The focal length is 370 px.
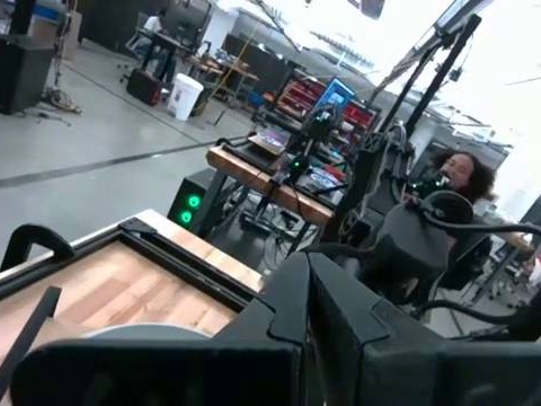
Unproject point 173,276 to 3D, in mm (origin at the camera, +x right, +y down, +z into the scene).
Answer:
(-192, 145, 720)

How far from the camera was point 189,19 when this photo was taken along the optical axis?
516.5cm

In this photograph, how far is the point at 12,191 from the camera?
7.286 feet

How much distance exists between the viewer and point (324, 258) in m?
0.098

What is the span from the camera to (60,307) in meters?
0.531

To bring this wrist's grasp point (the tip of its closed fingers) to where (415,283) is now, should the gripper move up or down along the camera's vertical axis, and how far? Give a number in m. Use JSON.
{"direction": "down", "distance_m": 0.052}

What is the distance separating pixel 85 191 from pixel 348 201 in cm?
244.7

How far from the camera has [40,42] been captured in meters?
3.260

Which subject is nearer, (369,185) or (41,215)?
(369,185)

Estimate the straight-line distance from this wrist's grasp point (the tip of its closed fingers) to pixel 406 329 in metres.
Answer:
0.049

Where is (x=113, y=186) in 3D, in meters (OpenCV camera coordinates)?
(-1.220, -0.127, 2.848)

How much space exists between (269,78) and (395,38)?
5.718 feet

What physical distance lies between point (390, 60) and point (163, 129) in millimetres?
3069

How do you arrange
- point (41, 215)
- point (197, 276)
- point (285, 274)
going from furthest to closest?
1. point (41, 215)
2. point (197, 276)
3. point (285, 274)

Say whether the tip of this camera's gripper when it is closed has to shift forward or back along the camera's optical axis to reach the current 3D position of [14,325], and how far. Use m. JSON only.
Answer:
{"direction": "forward", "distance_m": 0.362}

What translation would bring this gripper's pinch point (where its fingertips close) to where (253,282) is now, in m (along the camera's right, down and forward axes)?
(-0.052, 0.159, 0.715)

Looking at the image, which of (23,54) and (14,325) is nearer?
(14,325)

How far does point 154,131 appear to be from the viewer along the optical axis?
454.1 centimetres

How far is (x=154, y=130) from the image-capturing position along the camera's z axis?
4.541m

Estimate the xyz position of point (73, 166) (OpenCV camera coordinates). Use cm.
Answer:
(-151.8, -28.3, 283.3)

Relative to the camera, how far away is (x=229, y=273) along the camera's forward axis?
31.95 inches

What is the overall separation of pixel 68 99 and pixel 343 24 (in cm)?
346.2

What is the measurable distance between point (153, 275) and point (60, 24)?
4.559 meters

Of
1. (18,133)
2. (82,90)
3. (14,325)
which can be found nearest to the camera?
(14,325)

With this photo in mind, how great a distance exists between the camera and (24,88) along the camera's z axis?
3.091m

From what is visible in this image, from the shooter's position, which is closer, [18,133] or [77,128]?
[18,133]

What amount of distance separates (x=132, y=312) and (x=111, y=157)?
3019 mm
